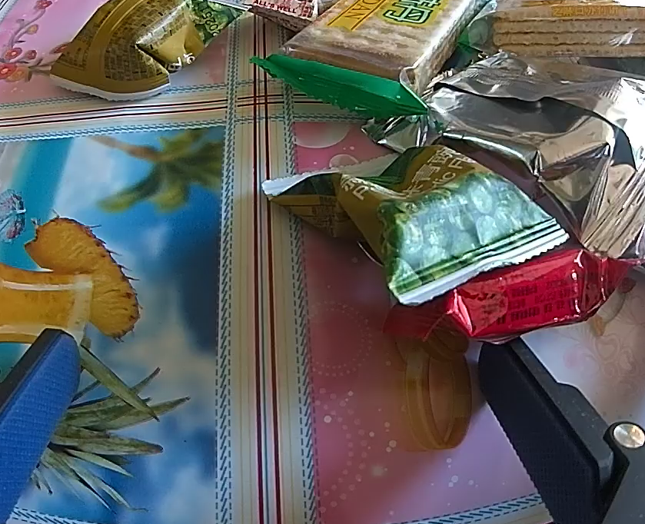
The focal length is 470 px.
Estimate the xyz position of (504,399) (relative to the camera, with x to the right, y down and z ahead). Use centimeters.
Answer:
(4.2, 3.2, 10.0)

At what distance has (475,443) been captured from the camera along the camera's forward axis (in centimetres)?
10.8

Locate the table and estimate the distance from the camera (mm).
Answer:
(161, 447), 102 mm

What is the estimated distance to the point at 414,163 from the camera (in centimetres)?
11.6

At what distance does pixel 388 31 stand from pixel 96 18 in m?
0.105

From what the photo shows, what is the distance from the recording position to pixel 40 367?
3.47 inches

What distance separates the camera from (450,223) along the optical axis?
95mm

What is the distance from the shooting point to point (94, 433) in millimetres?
102

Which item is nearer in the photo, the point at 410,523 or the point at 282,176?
the point at 410,523

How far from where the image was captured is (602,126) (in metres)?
0.107

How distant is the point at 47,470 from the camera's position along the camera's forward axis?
95 millimetres

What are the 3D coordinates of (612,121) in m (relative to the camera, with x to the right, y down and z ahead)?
(0.079, -0.034, 0.106)

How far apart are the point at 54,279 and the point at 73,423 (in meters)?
0.043

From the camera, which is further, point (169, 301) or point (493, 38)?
point (493, 38)

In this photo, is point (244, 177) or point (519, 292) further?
point (244, 177)

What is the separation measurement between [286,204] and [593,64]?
0.410 feet

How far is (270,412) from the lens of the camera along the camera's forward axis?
0.109 m

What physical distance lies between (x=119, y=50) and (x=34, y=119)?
0.152ft
